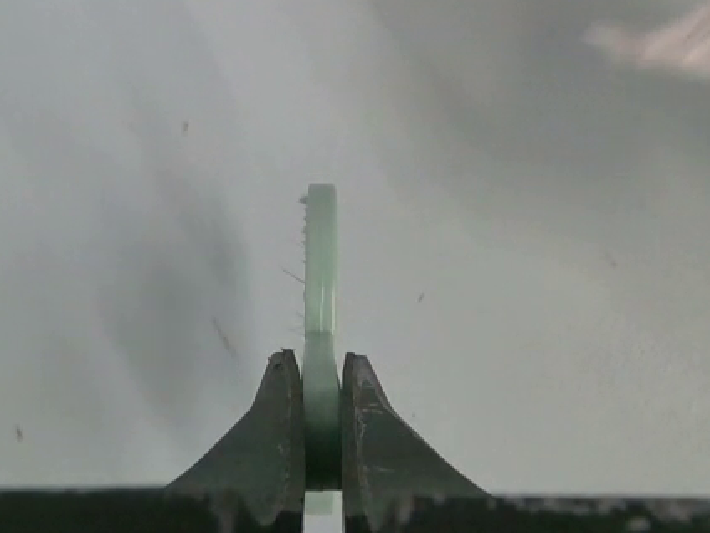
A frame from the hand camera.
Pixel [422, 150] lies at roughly 408mm from the camera.
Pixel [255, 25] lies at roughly 415mm from the camera.
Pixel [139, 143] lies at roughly 408mm from the camera.
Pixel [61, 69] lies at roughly 412mm from the camera.
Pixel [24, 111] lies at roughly 410mm from the camera.
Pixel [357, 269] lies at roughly 402mm from the camera.
